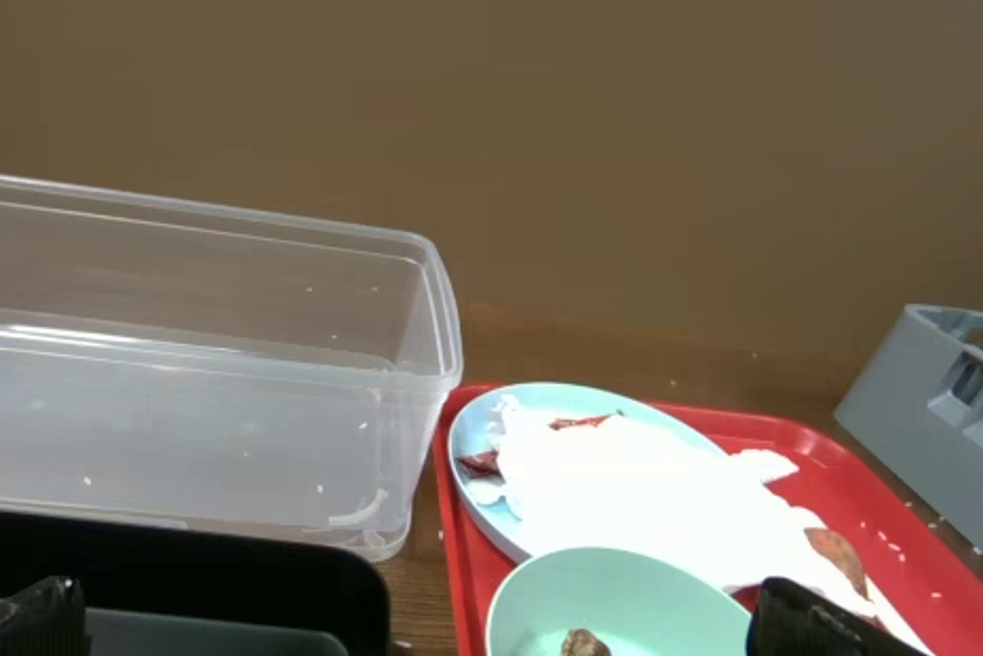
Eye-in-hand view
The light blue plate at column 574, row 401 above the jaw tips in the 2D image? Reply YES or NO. YES.
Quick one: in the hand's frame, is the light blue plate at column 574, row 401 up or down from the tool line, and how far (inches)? Down by 6 inches.
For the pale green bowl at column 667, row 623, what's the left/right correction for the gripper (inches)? Right by 4 inches.
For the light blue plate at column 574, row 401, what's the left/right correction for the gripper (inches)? Right by 4 inches.
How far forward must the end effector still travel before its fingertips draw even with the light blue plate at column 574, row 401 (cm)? 34 centimetres.
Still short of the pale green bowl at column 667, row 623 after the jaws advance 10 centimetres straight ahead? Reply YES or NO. YES.
